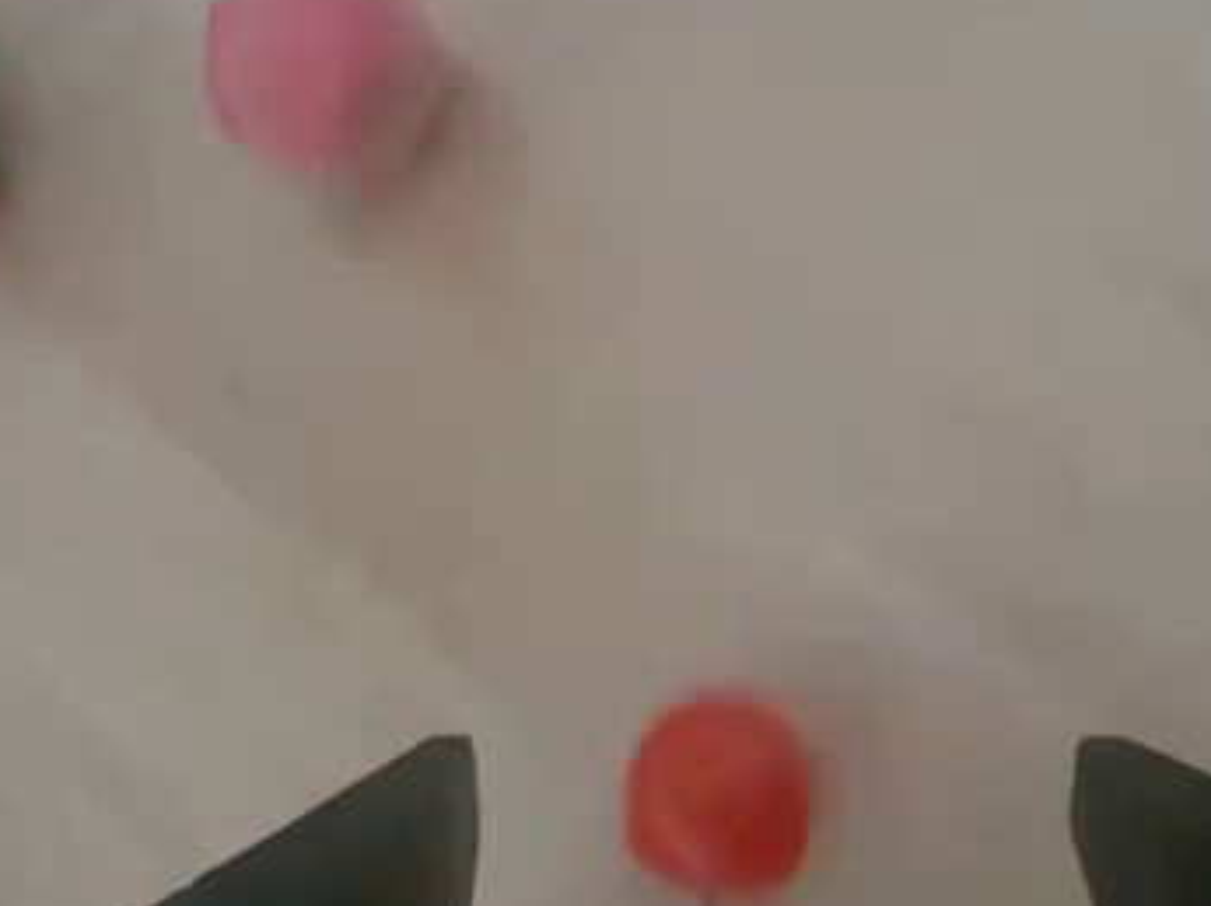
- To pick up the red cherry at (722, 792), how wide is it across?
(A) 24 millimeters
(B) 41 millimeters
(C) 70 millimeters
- (A)
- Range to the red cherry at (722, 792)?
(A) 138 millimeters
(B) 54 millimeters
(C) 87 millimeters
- (A)
